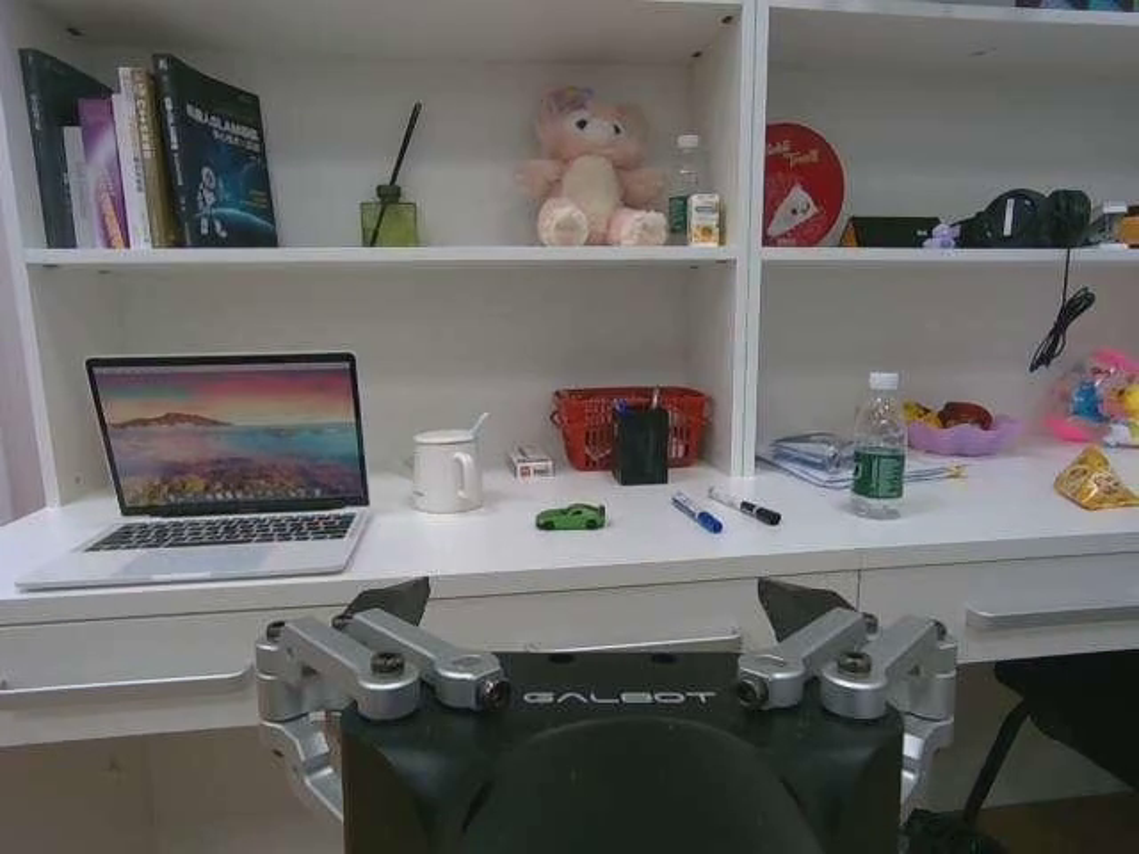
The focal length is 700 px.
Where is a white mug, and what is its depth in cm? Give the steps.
Pixel: (445, 472)
Endpoints: (450, 429), (450, 513)
Span in the image = 513 − 429 = 84 px
Real span ≈ 10.8 cm
Distance = focal length × real span / span in the image = 700 × 10.8 / 84 = 90.0 cm
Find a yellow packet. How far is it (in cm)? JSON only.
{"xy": [1090, 481], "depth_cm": 89.3}
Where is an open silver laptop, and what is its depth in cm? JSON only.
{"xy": [223, 463], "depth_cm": 84.3}
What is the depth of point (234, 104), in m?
1.054
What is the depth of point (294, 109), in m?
1.119
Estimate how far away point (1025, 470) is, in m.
1.093
